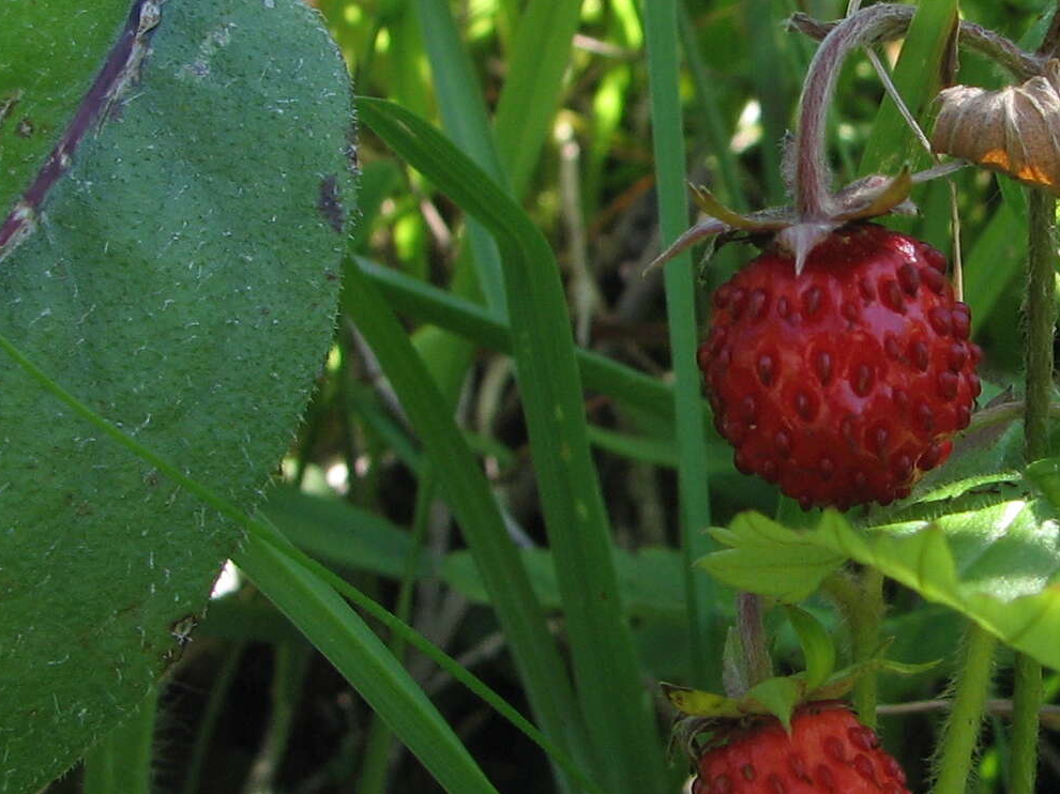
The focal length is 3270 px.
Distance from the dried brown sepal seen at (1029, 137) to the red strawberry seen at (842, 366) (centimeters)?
About 1.3 cm.

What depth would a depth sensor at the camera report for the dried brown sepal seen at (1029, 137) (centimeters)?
About 14.7 cm.

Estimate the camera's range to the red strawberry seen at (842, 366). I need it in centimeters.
About 14.8 cm.

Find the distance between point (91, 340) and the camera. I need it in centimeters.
About 16.0 cm.

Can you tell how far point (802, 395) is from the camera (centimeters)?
About 14.8 cm.

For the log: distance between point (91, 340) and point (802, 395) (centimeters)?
About 3.7 cm.

